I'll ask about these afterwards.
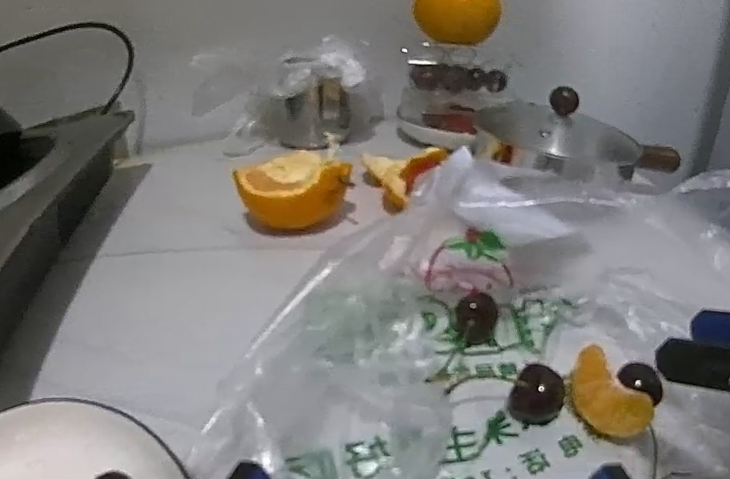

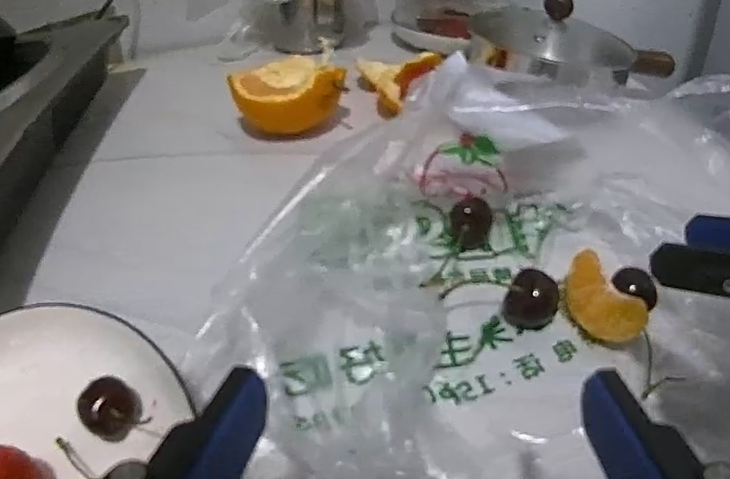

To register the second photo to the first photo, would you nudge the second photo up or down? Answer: down
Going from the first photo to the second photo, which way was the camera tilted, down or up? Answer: down
